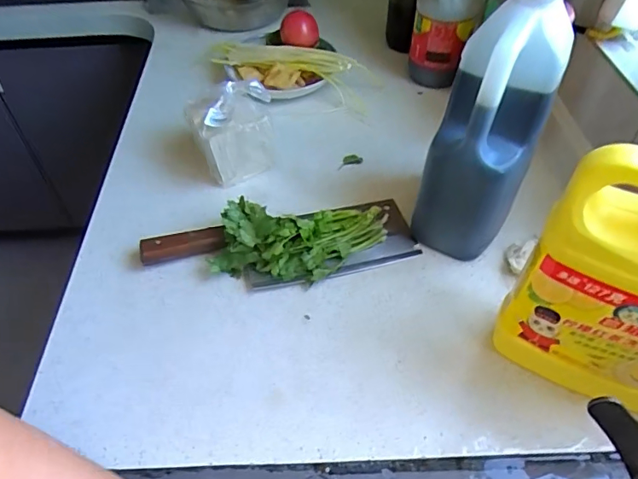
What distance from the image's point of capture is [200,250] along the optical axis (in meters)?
0.530

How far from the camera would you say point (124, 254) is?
0.551 meters

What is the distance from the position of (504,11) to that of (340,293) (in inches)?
11.67

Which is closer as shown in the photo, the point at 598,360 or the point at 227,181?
the point at 598,360

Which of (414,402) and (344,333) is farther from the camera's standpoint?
(344,333)

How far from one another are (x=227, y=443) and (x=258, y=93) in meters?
0.416

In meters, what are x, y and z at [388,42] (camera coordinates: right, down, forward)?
(0.125, -0.356, 0.877)

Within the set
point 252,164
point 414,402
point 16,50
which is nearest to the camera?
point 414,402

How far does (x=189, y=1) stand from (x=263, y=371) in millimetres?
1034

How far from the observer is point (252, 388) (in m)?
0.440

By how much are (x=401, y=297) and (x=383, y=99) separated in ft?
1.252

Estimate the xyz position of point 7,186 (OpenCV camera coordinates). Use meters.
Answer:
(-0.991, -0.168, 1.488)

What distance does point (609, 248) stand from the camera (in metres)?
0.318

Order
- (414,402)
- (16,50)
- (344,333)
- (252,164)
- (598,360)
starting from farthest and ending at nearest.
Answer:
(16,50) > (252,164) > (344,333) > (414,402) > (598,360)

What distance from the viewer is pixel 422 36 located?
28.52 inches

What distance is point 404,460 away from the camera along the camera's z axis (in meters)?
0.399

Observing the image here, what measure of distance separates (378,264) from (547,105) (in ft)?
0.725

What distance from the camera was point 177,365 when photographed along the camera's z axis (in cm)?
46.1

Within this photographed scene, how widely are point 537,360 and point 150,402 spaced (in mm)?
346

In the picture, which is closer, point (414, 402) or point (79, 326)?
point (414, 402)

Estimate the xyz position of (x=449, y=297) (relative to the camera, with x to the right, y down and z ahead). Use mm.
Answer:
(135, 60, 504)

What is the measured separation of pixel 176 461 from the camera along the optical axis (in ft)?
1.301

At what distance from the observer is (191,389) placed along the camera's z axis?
440 mm
